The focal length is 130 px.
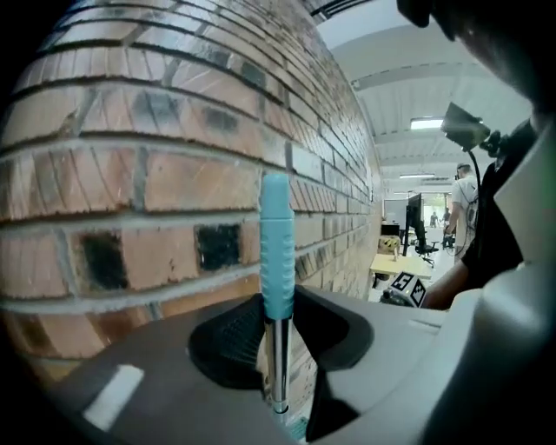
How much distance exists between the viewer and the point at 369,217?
34.57 inches

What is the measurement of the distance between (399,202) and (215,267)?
15.197 feet

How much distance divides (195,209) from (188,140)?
0.211ft

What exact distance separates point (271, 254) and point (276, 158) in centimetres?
14.1

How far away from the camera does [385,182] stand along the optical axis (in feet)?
12.002

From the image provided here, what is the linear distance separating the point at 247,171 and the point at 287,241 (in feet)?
0.322

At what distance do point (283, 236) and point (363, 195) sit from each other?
2.571 ft

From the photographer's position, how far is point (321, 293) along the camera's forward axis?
8.6 centimetres

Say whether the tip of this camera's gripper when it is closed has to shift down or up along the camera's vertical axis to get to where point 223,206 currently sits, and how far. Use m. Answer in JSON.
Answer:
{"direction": "up", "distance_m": 0.069}

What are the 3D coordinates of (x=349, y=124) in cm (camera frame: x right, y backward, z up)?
(35.9, -52.1, 48.7)

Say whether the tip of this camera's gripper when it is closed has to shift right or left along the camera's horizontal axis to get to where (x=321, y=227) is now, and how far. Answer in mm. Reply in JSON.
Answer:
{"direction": "right", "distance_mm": 85}

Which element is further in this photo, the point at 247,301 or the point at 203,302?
the point at 203,302

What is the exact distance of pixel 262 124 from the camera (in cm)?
15.3

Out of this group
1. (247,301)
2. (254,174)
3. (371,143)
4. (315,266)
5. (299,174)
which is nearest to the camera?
(247,301)

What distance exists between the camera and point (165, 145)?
8.1 centimetres

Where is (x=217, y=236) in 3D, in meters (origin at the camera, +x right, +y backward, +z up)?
(-0.059, -0.121, -0.015)

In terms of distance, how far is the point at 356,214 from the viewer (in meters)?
0.535

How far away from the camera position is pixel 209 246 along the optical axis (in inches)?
4.56

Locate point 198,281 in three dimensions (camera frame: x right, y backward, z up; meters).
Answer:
(-0.075, -0.107, -0.056)

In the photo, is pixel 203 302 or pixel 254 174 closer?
pixel 203 302

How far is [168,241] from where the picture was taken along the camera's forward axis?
0.089 m

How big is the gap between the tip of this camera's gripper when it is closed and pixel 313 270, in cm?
16.8

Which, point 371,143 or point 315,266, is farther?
point 371,143

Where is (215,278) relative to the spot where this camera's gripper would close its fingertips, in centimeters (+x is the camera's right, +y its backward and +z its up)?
(-7.1, -0.9, -0.4)

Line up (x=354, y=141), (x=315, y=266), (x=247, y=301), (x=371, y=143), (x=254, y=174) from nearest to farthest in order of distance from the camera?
(x=247, y=301)
(x=254, y=174)
(x=315, y=266)
(x=354, y=141)
(x=371, y=143)

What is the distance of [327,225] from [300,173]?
150mm

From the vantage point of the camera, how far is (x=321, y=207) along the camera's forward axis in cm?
27.5
